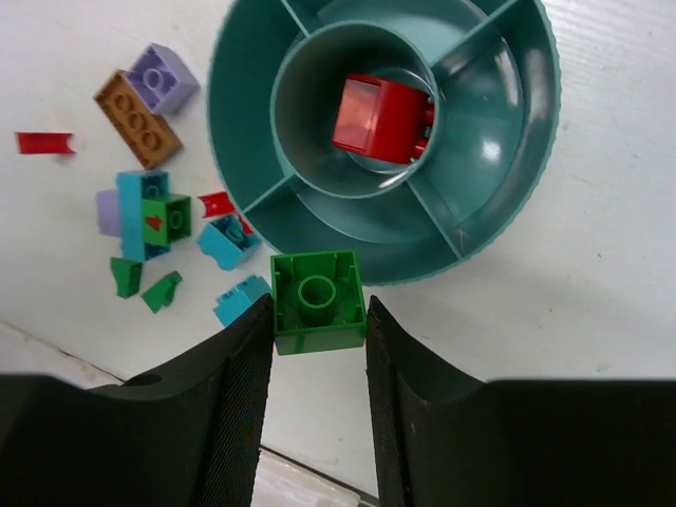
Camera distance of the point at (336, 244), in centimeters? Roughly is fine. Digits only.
24
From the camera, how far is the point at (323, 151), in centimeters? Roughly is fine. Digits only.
20
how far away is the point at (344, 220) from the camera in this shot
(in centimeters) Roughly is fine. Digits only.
26
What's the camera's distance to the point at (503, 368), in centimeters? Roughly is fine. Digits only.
29
